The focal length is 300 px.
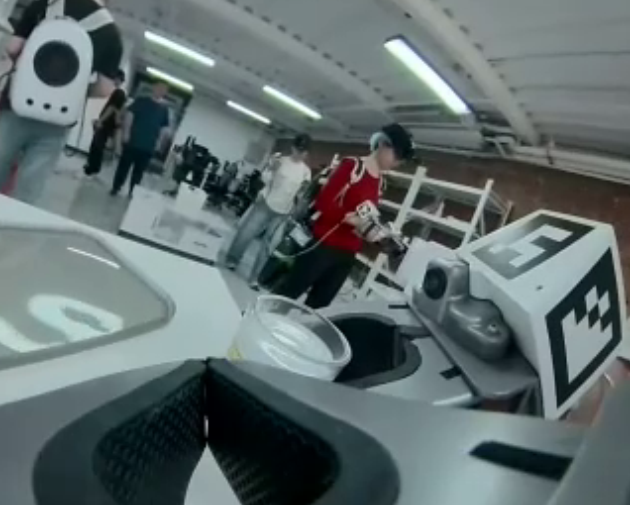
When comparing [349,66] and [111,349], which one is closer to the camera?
[111,349]

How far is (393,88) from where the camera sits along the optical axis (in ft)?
12.955

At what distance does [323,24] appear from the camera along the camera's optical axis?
292.4cm

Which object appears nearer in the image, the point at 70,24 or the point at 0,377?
the point at 0,377

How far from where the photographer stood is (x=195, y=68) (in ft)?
12.607

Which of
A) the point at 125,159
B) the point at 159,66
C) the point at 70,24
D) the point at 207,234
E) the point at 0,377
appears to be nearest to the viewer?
the point at 0,377

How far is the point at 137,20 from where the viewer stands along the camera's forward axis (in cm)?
327.8

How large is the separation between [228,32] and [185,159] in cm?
203.8

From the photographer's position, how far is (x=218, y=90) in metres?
4.106

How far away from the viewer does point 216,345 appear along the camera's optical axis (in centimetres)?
36.7

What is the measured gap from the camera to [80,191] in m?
2.625

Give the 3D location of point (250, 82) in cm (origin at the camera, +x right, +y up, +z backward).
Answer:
(-88.8, 271.5, -425.5)

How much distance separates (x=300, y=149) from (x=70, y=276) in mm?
2881

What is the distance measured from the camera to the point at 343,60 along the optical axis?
3616 mm

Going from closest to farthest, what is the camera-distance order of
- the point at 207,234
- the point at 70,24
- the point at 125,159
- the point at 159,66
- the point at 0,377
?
the point at 0,377
the point at 70,24
the point at 207,234
the point at 125,159
the point at 159,66

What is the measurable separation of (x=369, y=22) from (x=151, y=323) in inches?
134.99

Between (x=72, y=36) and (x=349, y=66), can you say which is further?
(x=349, y=66)

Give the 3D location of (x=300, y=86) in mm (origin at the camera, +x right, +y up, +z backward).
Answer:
(-111, 2732, -4594)

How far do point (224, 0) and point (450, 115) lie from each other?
3.183 m

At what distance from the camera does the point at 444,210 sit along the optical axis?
4.152 metres

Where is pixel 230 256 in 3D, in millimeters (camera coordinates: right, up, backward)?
(-833, -52, -2964)

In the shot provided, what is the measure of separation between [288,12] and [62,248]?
145.16 inches

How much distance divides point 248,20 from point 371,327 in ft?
13.369
